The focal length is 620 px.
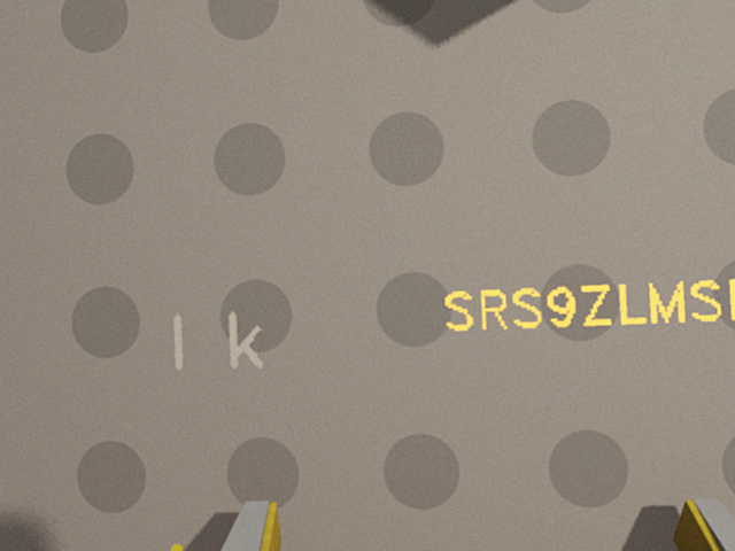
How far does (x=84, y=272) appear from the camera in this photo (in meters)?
0.125

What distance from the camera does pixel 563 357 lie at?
116mm

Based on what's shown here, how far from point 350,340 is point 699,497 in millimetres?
70

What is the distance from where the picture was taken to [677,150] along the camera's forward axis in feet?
0.377

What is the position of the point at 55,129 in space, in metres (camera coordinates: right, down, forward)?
(-0.063, -0.030, 0.127)

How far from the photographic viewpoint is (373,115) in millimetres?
120

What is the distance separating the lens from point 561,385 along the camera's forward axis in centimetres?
11.6

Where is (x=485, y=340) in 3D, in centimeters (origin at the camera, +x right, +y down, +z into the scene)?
(2.2, 1.2, 11.8)

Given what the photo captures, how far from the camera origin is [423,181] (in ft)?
0.391

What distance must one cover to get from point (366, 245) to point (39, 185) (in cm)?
6.8

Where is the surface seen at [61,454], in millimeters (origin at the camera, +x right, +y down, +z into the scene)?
(-62, 36, 125)

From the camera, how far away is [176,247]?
0.124 meters

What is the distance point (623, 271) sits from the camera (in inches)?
4.55

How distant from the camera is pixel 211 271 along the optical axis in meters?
0.123

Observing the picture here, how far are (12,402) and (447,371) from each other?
88 millimetres
